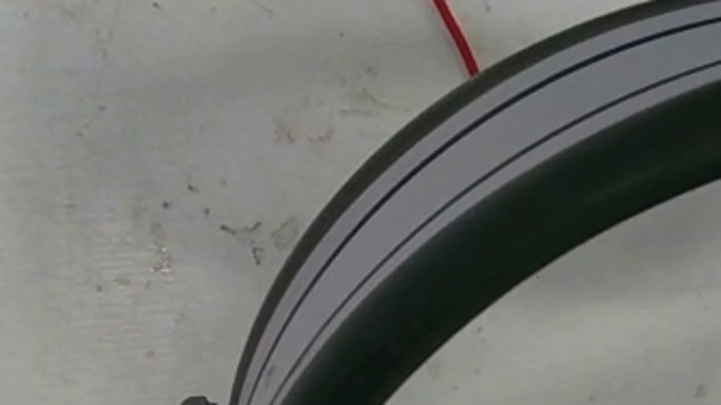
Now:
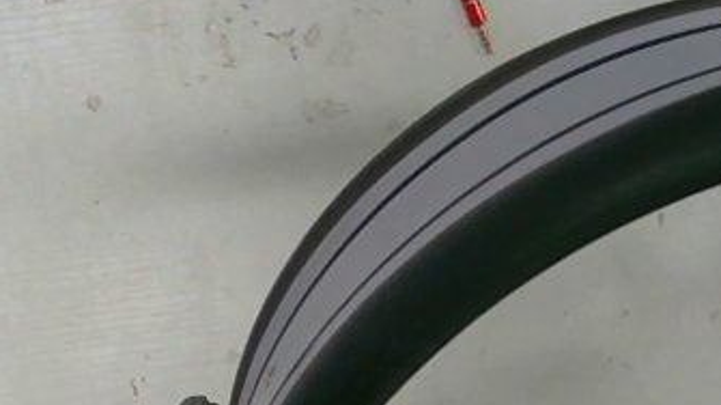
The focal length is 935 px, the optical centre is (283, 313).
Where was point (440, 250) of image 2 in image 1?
on the gripper
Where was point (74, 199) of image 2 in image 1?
out of view
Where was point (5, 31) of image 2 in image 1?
out of view
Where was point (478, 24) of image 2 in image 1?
hidden
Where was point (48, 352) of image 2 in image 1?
out of view
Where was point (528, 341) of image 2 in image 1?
out of view
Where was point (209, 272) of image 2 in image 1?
out of view
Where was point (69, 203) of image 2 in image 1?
out of view
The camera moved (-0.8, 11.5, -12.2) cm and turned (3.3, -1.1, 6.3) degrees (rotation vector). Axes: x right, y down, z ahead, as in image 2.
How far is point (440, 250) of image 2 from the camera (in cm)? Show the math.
Match in image 1: it moves with the camera, so can't triangulate
Estimated depth ≈ 8.0 cm
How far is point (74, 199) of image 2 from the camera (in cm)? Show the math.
Match in image 1: out of view, so can't triangulate
Estimated depth ≈ 41.0 cm
